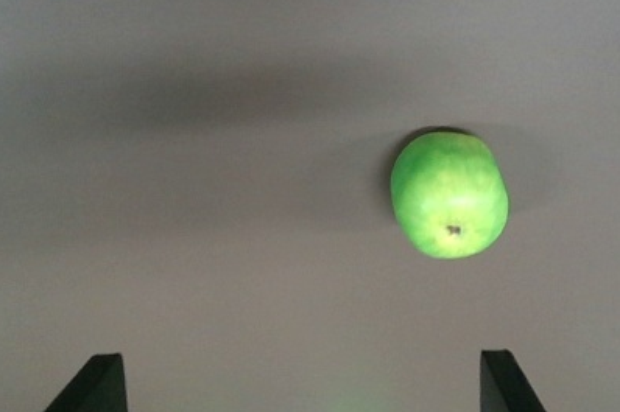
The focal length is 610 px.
Input: Would a 48 mm slot accommodate the apple widthwise?
(A) Yes (B) No
Output: (B)
